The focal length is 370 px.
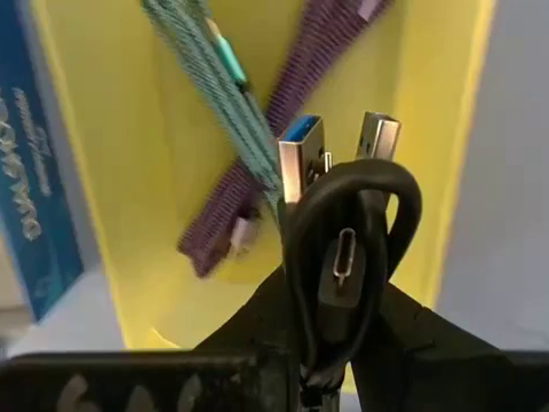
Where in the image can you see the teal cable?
(215, 86)

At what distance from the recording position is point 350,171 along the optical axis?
67mm

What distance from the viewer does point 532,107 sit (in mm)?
178

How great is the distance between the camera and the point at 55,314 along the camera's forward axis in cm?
26.0

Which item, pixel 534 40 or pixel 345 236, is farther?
pixel 534 40

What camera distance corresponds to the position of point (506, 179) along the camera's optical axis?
194 millimetres

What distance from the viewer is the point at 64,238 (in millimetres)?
210

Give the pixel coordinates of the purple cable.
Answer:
[275,126]

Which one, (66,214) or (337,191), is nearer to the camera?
(337,191)

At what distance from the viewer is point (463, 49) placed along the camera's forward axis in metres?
0.128

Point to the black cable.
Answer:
(348,246)

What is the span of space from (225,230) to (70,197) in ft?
0.295

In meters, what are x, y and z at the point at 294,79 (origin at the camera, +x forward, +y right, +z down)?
(0.175, 0.010, -0.060)

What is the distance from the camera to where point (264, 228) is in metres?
0.210

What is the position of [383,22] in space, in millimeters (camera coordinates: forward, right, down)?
(170, 51, -85)

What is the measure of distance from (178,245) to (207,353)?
0.609 ft

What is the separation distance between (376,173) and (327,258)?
1.9 centimetres

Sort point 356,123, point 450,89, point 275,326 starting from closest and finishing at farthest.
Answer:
point 275,326, point 450,89, point 356,123

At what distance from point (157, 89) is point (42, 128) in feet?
0.194

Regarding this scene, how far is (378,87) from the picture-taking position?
0.182m
